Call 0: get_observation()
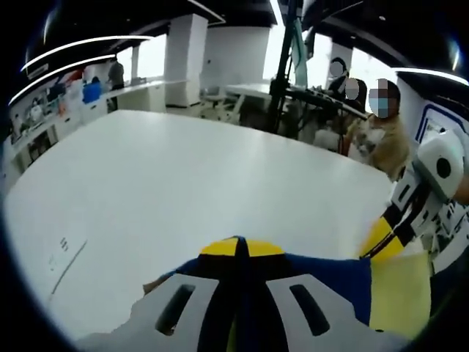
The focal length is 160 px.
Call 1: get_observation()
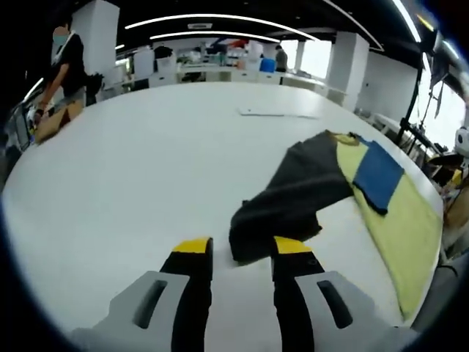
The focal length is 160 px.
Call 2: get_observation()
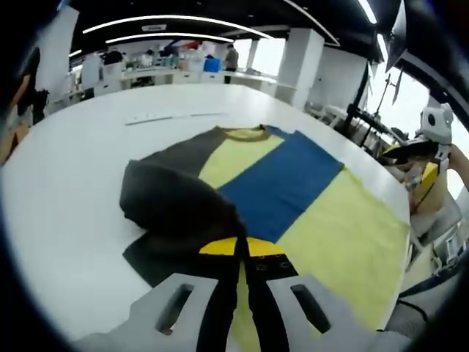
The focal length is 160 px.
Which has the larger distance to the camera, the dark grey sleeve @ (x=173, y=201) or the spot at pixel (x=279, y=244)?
the spot at pixel (x=279, y=244)
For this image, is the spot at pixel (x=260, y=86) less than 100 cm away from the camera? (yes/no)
no
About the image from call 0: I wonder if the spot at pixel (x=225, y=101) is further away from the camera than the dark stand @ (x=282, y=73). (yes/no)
yes
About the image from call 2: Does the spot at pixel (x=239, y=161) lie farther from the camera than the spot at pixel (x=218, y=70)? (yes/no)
no
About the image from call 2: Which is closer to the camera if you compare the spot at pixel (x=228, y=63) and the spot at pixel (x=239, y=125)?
the spot at pixel (x=239, y=125)
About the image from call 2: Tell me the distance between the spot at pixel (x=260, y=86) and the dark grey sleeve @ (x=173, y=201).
303.6 cm
